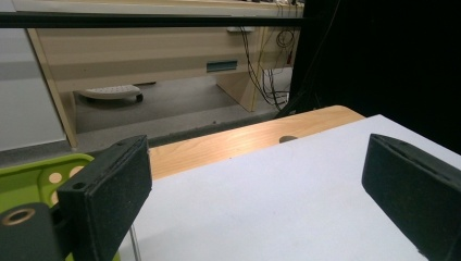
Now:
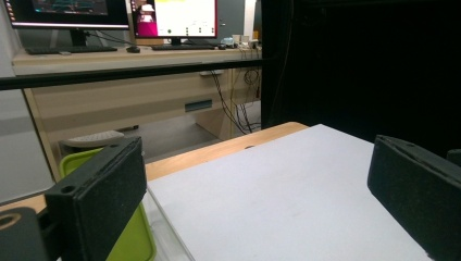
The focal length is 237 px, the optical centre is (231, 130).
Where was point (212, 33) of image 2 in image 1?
out of view
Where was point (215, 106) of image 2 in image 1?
[240, 68]
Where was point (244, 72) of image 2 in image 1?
[277, 32]
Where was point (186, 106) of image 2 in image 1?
[208, 65]
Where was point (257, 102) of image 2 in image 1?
[287, 69]
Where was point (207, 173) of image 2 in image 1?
[229, 178]
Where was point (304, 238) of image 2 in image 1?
out of view
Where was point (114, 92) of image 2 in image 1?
[129, 43]
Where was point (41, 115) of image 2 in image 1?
[49, 61]
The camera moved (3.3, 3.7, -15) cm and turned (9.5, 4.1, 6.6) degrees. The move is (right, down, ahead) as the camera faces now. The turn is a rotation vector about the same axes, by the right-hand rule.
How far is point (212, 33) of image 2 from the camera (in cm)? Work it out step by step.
Same point in image 1: out of view, so can't triangulate
Depth ≈ 187.1 cm
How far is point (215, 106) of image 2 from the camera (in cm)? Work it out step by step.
Same point in image 1: (240, 68)
Lens distortion: small
With the camera's turn undone = (240, 68) rotated by (-9.5, -4.1, -6.6) degrees = (218, 109)
Shift in x = 218 − 215 = 3 px, too small to triangulate
Depth ≈ 179.1 cm
